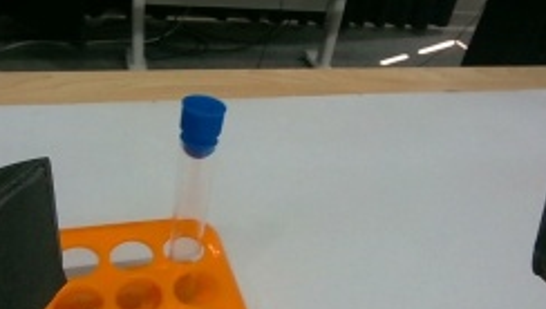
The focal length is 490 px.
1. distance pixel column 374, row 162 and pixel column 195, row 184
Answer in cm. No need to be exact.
Somewhere around 22 cm.
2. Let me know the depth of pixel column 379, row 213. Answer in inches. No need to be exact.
Pixel column 379, row 213 sits about 13 in away.
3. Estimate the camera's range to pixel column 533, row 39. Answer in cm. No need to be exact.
The depth is 138 cm.
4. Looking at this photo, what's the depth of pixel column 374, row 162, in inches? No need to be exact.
Around 15 in.
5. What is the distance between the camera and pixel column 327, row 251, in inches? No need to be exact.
Somewhere near 12 in.
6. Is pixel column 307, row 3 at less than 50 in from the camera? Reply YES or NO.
NO
